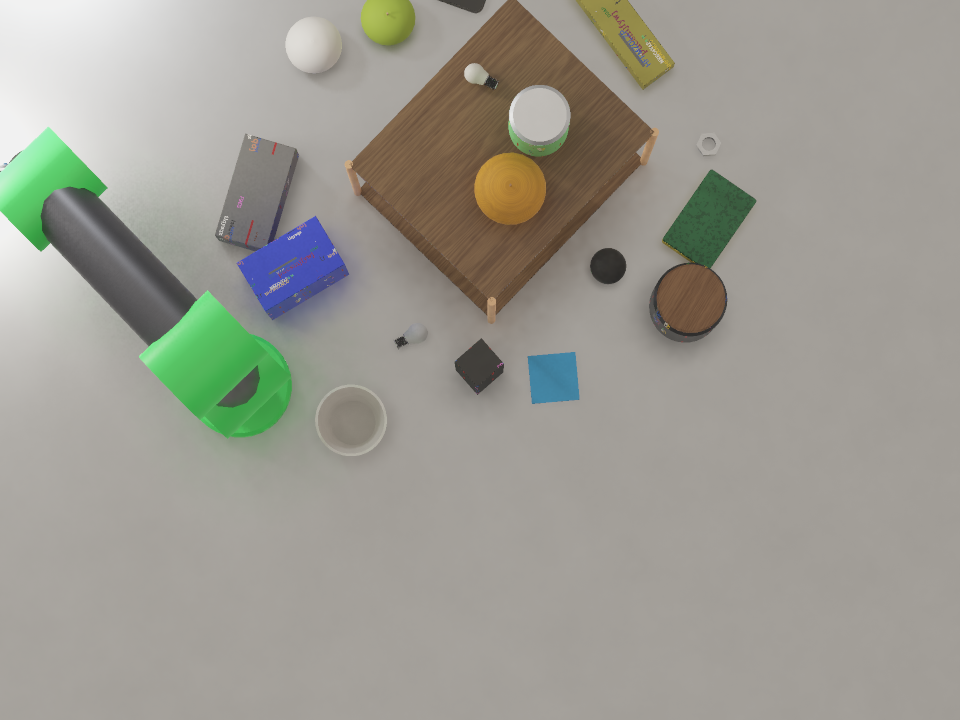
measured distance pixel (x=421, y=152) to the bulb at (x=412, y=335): 0.36 meters.
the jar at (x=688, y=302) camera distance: 4.71 meters.
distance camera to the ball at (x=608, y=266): 4.82 meters.
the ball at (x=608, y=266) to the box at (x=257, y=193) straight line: 0.42 meters.
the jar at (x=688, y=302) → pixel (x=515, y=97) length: 0.41 meters.
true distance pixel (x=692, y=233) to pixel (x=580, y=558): 0.40 meters.
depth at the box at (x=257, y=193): 4.79 meters.
